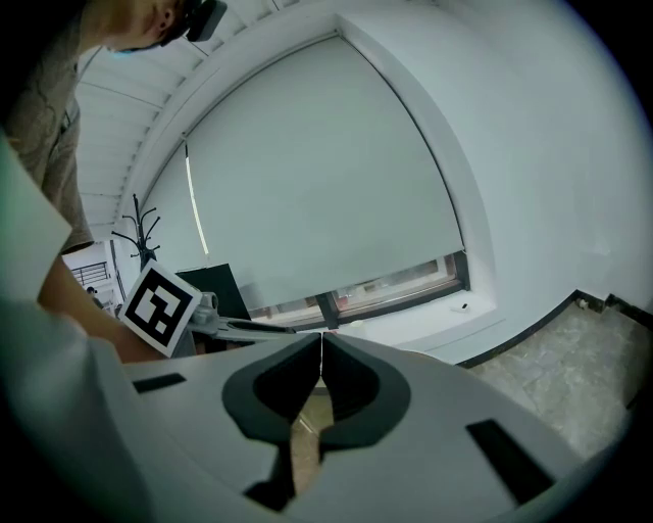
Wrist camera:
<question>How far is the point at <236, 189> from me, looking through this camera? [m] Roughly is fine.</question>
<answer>0.93 m</answer>
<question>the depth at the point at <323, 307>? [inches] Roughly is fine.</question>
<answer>38 in</answer>
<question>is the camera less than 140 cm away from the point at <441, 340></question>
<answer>yes</answer>
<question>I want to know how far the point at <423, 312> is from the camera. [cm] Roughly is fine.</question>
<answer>78 cm</answer>
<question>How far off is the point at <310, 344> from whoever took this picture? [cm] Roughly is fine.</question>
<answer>9 cm</answer>
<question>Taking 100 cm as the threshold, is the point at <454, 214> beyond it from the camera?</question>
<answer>no</answer>
